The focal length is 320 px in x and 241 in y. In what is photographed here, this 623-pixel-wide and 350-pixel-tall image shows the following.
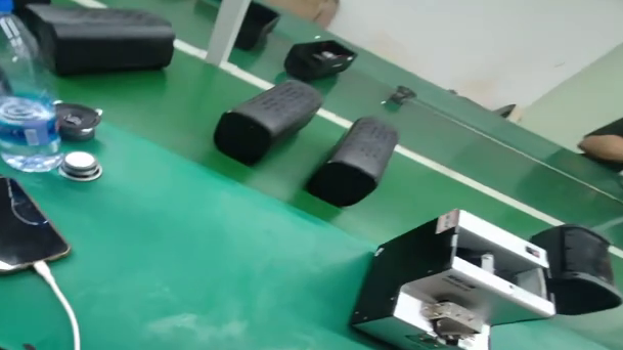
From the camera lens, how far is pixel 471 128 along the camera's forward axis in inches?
54.61

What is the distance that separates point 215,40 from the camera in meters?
0.78

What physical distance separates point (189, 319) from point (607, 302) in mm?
659

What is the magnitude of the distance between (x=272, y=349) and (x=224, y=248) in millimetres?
175

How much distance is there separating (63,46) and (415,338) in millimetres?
741

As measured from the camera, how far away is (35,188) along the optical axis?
34.4 cm

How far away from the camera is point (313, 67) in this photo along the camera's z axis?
102.0 centimetres

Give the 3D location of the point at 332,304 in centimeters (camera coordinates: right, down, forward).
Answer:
(3.4, 22.3, 40.1)

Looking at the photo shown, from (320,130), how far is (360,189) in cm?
30.3

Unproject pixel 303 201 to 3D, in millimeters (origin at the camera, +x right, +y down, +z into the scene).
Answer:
(-13, 60, 568)

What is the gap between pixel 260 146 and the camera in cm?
52.8

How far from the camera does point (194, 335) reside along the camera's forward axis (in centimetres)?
27.3

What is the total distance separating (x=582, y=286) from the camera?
0.58 m

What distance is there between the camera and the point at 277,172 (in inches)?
23.40

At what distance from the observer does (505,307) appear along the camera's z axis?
399 mm

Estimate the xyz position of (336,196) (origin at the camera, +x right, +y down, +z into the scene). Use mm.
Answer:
(38, 48, 546)

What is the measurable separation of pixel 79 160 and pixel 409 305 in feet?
1.50
